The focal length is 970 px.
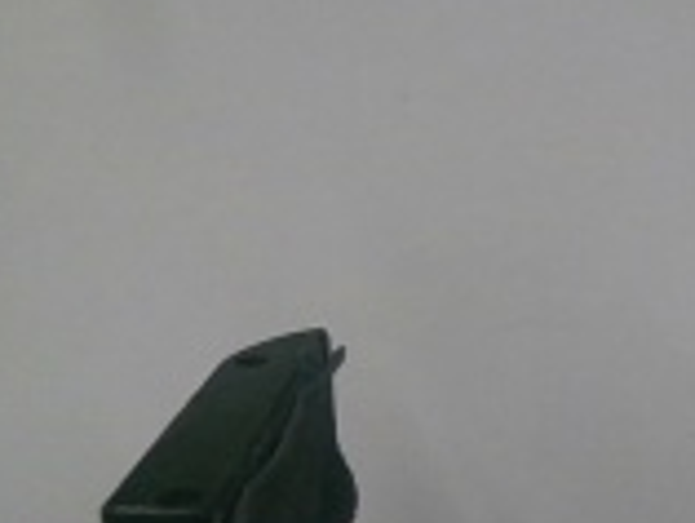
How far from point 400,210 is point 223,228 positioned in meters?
0.032

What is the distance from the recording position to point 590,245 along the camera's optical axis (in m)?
0.178

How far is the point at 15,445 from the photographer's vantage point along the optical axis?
0.509 feet

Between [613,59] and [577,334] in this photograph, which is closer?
[577,334]

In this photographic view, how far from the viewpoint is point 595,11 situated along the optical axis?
0.222m

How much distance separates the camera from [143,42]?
0.214 metres

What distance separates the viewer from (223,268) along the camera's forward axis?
0.176m

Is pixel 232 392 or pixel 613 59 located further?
pixel 613 59

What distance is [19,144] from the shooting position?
19.5 cm

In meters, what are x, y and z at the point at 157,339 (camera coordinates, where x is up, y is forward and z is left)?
(-0.013, 0.167, 0.030)

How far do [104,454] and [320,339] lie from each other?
2.69 inches

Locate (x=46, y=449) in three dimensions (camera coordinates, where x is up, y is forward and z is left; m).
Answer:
(-0.029, 0.155, 0.044)

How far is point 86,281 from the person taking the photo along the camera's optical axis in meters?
0.175

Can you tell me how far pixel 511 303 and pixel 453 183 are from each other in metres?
0.030

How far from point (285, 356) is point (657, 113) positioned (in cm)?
13.6

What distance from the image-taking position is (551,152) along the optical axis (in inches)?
7.62

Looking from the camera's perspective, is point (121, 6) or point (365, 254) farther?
point (121, 6)

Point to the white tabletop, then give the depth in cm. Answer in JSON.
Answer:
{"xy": [475, 73], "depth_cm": 20.8}
